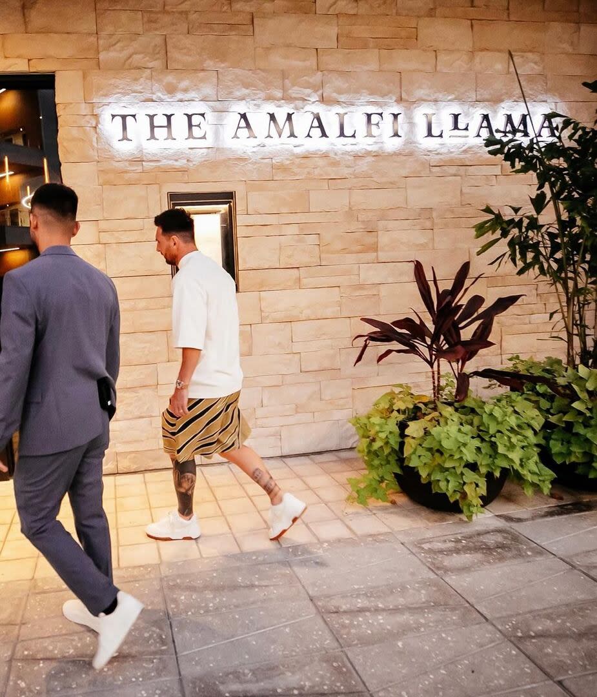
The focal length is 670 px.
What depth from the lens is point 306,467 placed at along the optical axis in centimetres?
436

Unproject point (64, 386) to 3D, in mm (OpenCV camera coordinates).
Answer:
(-766, 126, 2193)

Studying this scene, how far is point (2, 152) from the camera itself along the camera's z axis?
13.4 ft

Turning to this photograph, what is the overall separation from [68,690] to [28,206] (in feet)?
9.65

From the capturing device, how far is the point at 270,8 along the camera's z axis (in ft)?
13.9

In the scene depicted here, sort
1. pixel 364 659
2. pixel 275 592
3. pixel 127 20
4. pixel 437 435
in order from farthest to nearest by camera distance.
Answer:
pixel 127 20 → pixel 437 435 → pixel 275 592 → pixel 364 659

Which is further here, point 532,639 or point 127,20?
point 127,20

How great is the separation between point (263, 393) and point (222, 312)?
1.51m

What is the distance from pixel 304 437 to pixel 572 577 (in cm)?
216

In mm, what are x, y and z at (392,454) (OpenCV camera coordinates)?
(495, 558, 3549)

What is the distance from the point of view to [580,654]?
7.36ft

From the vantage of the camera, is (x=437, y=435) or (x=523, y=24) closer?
(x=437, y=435)

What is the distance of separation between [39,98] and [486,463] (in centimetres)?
339

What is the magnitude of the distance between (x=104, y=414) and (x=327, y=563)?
1.24m

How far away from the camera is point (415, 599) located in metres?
2.64

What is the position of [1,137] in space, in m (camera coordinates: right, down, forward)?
(-1.81, -1.28, 4.08)

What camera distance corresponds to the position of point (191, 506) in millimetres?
3283

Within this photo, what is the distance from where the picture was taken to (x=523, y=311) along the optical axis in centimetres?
488

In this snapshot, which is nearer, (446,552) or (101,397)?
(101,397)

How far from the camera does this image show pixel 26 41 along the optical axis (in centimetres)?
395

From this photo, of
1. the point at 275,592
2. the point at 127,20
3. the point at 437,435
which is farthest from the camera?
the point at 127,20

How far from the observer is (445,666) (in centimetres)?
220

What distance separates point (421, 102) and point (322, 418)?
7.40 ft
